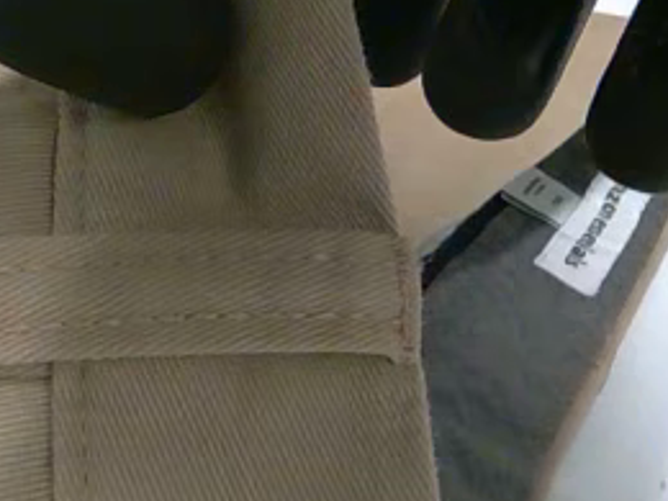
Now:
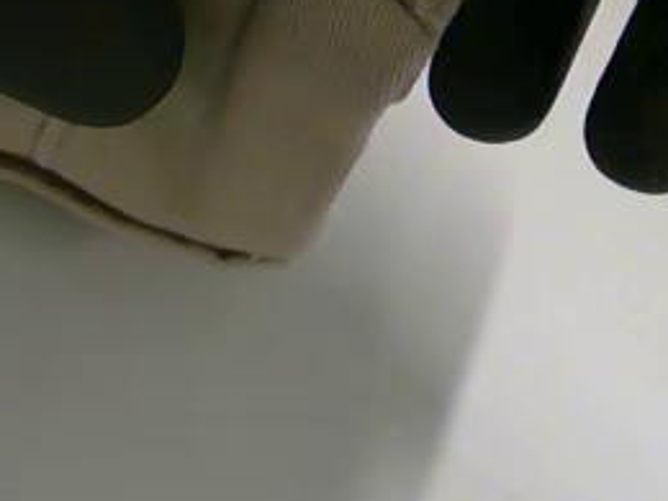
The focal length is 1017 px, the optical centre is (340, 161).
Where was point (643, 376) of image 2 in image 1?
out of view
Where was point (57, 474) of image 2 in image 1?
out of view
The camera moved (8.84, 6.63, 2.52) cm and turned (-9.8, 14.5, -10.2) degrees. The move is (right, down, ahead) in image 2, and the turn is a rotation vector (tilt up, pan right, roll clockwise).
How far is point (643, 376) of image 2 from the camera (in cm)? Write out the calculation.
In image 1: out of view, so can't triangulate
Depth by eye ~ 23.8 cm
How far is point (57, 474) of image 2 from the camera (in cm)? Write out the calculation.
In image 1: out of view, so can't triangulate
Depth by eye ~ 14.1 cm
